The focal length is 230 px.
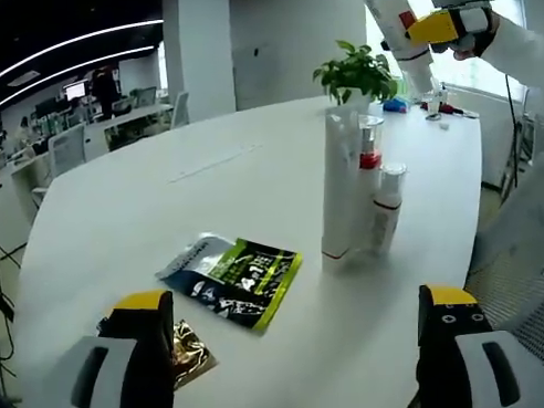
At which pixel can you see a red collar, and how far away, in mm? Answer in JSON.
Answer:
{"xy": [369, 157], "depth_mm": 220}

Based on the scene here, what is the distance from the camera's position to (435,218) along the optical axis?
12.36 inches

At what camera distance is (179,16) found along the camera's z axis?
1940 millimetres

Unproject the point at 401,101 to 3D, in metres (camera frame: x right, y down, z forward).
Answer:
(0.674, -0.531, 1.004)

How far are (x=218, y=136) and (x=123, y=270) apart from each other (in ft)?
2.091

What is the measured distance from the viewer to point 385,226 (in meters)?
0.238

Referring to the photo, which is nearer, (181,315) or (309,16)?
(181,315)

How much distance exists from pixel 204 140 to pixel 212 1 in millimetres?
2666

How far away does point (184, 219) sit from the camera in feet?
1.275

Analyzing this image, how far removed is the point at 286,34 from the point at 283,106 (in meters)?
2.052

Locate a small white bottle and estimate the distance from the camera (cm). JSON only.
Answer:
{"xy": [386, 212], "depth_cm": 23.0}

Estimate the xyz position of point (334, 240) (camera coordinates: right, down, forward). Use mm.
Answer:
(63, 38, 232)

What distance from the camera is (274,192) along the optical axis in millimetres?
435

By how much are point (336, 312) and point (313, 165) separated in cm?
37.0

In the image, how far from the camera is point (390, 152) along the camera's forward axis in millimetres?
564

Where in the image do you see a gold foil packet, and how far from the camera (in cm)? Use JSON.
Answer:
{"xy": [190, 349], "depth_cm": 19.2}

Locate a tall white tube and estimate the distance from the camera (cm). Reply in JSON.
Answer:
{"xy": [338, 188], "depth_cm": 19.7}

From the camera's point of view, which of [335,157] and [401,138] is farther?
[401,138]

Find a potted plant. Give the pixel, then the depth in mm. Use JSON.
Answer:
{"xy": [355, 76], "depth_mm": 840}

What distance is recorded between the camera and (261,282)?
0.263m

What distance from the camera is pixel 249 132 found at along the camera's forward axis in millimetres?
836

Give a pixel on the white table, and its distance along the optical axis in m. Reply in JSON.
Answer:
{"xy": [156, 216], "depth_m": 0.402}

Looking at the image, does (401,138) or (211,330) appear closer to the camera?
(211,330)
